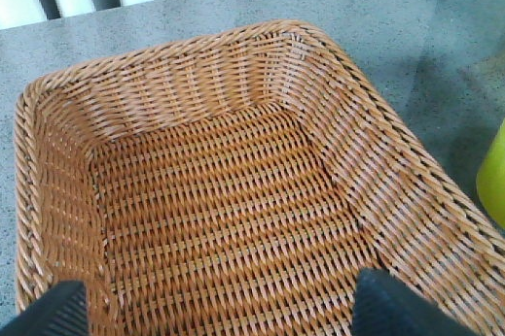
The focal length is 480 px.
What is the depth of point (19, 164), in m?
0.306
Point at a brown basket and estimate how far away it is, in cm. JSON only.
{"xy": [217, 180], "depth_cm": 36.4}
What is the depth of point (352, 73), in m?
0.349
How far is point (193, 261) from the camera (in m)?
0.319
